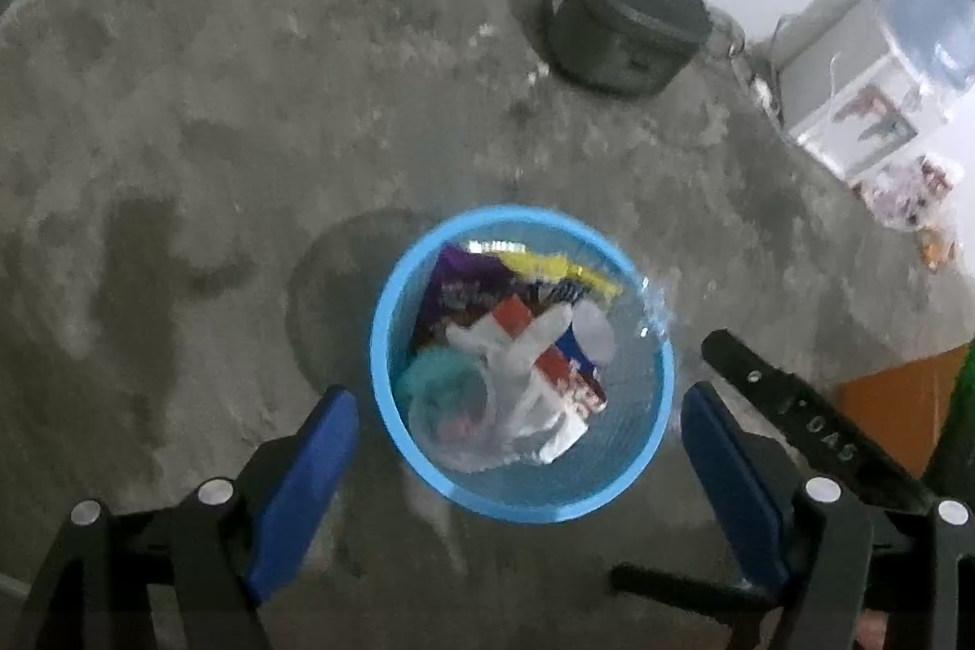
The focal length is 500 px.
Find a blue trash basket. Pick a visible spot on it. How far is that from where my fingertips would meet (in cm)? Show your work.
Where the fingertips would meet: at (519, 394), depth ~ 13.1 cm
Blue trash basket: at (520, 493), depth ~ 36.5 cm
Ahead = object depth - fingertip depth = 36.5 - 13.1 = 23.4 cm
Right of the fingertips ~ 0.0 cm
Down from the fingertips ~ 14.5 cm
Total distance = sqrt(ahead**2 + right**2 + down**2) = sqrt(23.4**2 + 0.0**2 + 14.5**2) = 27.5 cm
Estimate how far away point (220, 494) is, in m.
0.072
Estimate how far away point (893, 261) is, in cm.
104.8
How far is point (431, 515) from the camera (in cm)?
49.8
